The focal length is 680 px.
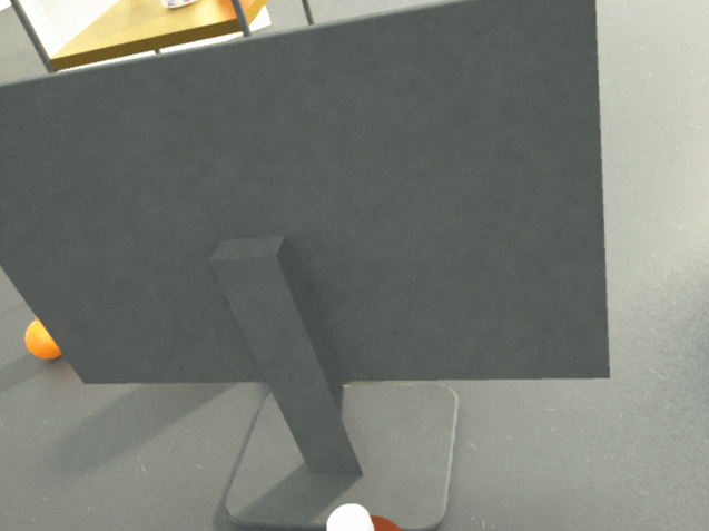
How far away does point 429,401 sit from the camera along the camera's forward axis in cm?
70.8

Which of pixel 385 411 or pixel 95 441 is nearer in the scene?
pixel 385 411

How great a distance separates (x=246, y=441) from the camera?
741 mm

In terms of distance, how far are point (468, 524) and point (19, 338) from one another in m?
0.73

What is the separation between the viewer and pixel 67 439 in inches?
32.02

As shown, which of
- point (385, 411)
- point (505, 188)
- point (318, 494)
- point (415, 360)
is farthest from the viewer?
point (385, 411)

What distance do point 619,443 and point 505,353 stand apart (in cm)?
17.0

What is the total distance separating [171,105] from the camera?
466mm

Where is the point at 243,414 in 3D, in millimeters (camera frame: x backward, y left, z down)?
(-773, 126, 169)

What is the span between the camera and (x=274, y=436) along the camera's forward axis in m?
0.72

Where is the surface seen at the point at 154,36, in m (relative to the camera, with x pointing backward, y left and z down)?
(-0.880, 0.257, -0.295)

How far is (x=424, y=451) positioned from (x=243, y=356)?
0.651 feet

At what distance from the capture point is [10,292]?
112.0 centimetres

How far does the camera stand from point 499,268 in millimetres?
497

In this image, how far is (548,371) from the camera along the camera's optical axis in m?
0.55

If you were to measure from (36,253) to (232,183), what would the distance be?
8.39 inches

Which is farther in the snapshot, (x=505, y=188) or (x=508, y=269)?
(x=508, y=269)
